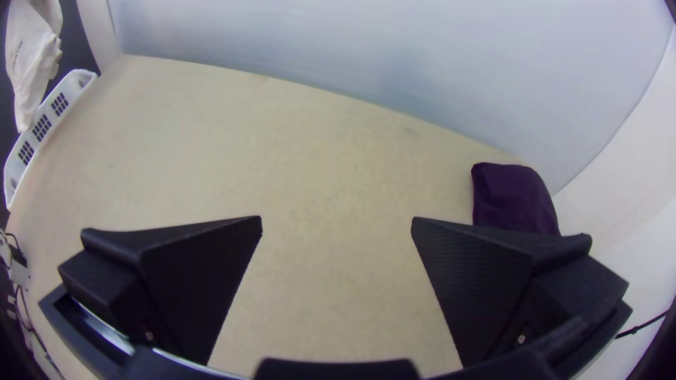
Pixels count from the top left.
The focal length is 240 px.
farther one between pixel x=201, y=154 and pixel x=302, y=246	pixel x=201, y=154
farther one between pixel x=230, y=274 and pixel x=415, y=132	pixel x=415, y=132
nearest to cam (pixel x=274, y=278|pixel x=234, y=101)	pixel x=274, y=278
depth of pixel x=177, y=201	27.6 cm
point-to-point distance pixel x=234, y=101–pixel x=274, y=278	31.0 cm
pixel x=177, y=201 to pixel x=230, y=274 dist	27.2 cm
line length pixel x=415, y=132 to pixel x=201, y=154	35.4 cm
